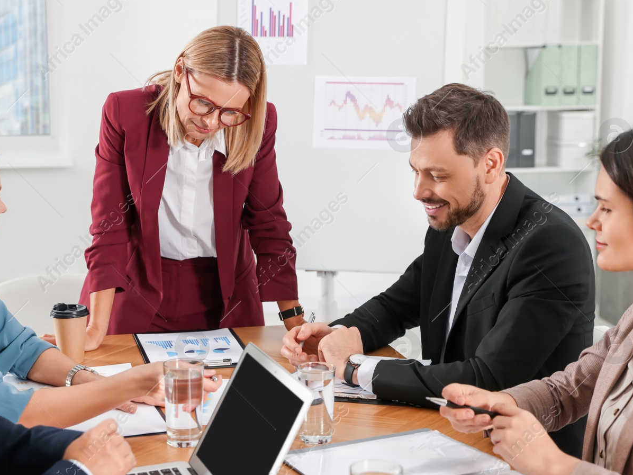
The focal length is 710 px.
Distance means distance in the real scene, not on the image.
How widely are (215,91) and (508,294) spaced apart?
3.00 ft

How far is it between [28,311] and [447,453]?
162cm

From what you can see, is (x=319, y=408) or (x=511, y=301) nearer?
(x=319, y=408)

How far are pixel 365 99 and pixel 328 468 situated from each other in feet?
7.07

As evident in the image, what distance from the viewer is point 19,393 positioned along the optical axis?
1.33 metres

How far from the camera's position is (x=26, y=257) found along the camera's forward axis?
374 centimetres

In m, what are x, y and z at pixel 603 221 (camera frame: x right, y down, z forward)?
(0.49, -0.03, 1.22)

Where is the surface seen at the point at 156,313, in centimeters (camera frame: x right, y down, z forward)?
(-48, 23, 211)

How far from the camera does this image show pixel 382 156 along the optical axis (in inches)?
124

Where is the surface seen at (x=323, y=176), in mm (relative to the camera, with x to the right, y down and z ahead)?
(31, -272, 3170)

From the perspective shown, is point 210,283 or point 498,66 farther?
point 498,66

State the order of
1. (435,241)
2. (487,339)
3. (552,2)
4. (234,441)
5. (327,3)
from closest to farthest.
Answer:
(234,441) → (487,339) → (435,241) → (327,3) → (552,2)

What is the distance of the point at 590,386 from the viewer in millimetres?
1425

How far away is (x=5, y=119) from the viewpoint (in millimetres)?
3843

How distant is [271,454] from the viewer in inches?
39.2

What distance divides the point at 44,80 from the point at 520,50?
9.14ft

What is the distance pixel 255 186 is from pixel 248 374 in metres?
1.12

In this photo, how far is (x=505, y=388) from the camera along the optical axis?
1587mm

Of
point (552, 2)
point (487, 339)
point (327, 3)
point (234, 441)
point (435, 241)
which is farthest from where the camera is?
point (552, 2)

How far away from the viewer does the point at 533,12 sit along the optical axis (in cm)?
415

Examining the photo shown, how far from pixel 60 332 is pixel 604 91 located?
12.3 ft

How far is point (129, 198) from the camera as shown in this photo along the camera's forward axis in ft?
6.89

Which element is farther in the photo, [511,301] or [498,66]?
[498,66]
